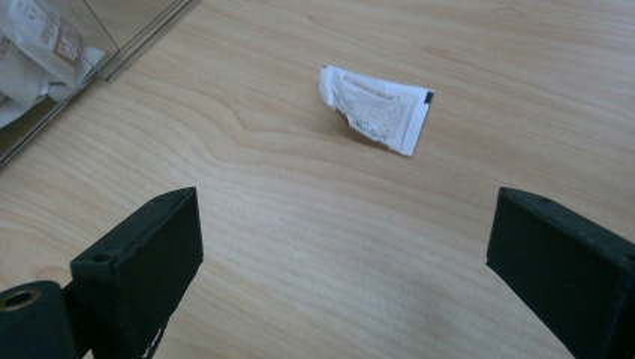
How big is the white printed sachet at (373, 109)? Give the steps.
Physical size ~ 5.9 cm
Edge pixels: (320, 94), (422, 124)
Size in the image = sqrt((422 - 320)**2 + (124 - 94)**2) = 106 px
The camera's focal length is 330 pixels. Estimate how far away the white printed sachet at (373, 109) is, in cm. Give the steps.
Distance = focal length * physical size / size in the image = 330 * 5.9 / 106 = 18.4 cm
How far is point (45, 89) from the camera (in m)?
0.203
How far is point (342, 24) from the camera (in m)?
0.235
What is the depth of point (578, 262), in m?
0.065
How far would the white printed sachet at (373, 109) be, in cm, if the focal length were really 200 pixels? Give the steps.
Distance = focal length * physical size / size in the image = 200 * 5.9 / 106 = 11.1 cm
